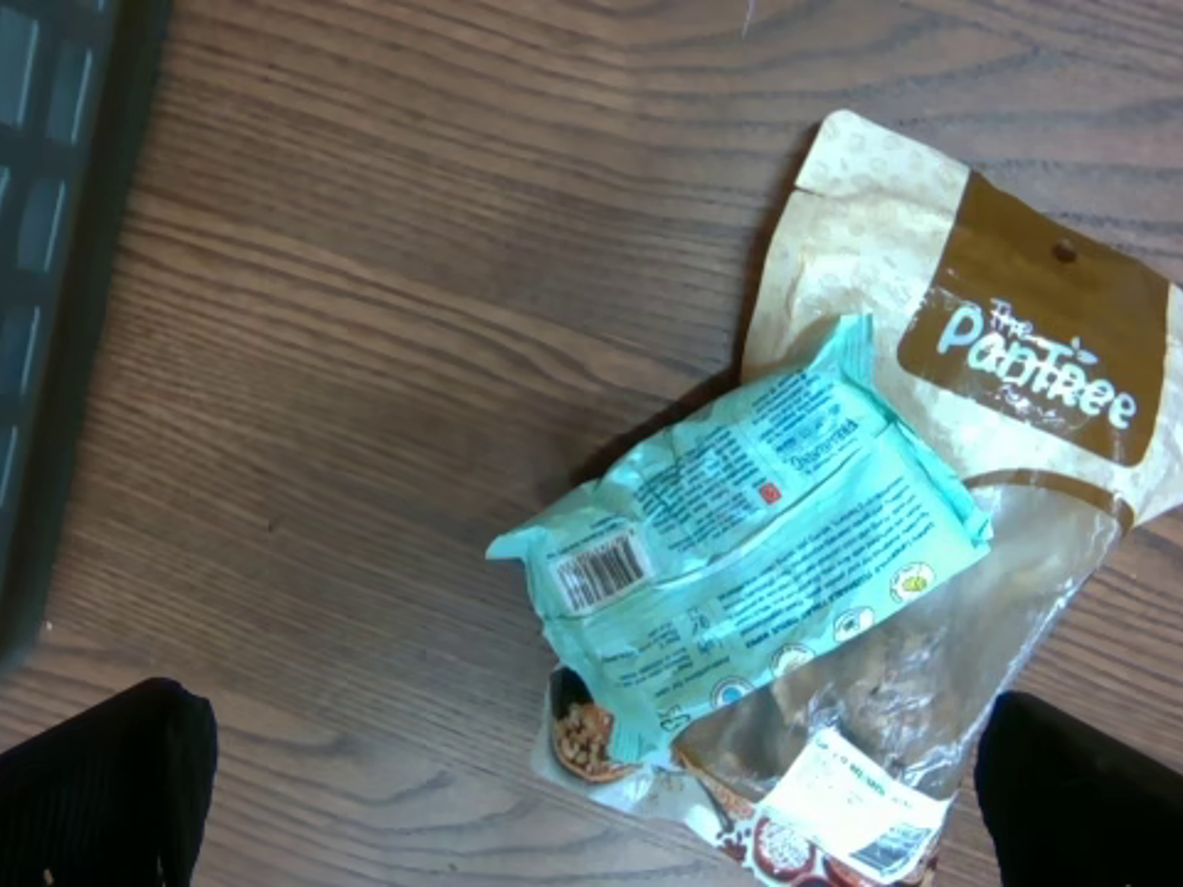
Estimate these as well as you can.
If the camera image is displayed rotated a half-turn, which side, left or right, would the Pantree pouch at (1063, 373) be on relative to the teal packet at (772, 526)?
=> left
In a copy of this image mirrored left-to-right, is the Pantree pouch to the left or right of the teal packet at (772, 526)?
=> left
